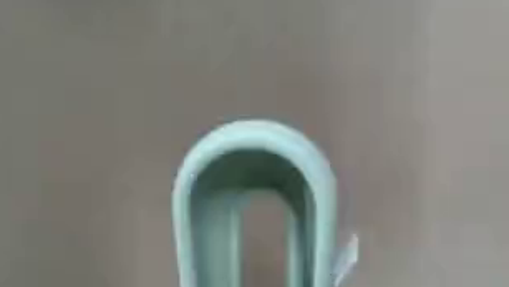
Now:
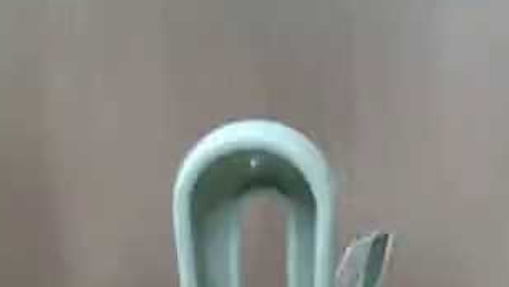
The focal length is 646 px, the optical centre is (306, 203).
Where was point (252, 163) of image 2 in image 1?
moved
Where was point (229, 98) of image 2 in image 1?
out of view
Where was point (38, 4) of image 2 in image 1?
out of view
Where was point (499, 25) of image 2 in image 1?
out of view
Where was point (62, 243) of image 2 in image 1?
out of view
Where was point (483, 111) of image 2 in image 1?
out of view
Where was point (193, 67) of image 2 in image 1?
out of view
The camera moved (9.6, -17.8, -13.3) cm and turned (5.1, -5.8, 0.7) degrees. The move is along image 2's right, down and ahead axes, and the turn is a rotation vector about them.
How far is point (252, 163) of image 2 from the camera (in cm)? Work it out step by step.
Match in image 1: it moved, so can't triangulate
Estimated depth ≈ 11.7 cm
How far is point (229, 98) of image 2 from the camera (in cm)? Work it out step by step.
Match in image 1: out of view, so can't triangulate
Estimated depth ≈ 35.5 cm
